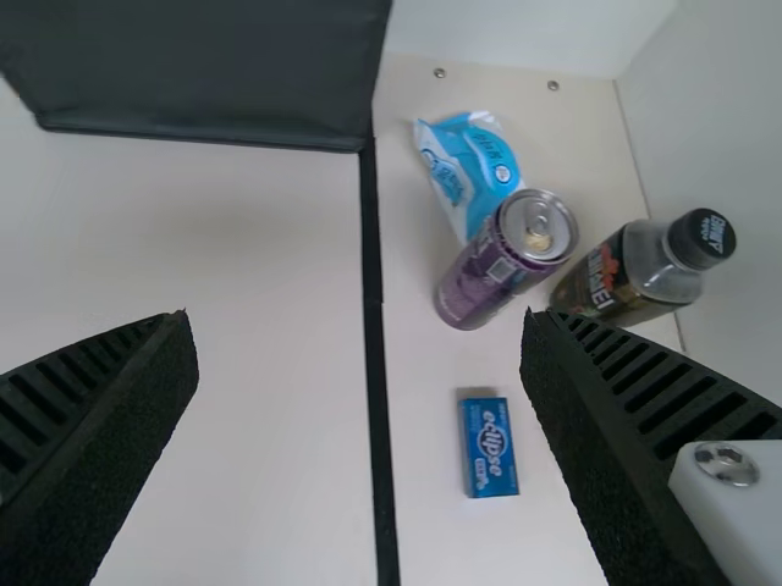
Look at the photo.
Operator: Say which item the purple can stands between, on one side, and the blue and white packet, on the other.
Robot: The purple can stands between the dark-capped bottle and the blue and white packet.
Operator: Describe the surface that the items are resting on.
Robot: A smooth white surface with a black strip
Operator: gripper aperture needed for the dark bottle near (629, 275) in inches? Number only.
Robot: 2.9
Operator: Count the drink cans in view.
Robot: There is one drink can.
